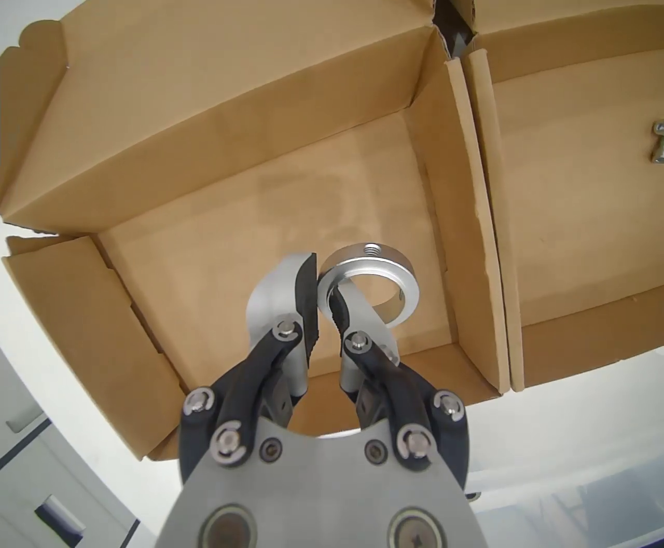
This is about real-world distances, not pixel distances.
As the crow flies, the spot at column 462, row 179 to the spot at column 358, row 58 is 84 mm.
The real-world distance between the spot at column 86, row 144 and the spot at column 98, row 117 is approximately 19 mm.
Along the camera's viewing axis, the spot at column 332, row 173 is 192 mm out.
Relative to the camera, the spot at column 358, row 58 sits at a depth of 121 mm.
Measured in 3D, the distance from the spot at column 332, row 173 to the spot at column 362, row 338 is 146 mm.
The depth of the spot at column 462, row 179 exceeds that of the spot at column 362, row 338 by 50 mm.
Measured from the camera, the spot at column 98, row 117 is 148 mm away.
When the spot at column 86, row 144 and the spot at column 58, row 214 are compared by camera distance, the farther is the spot at column 58, row 214.
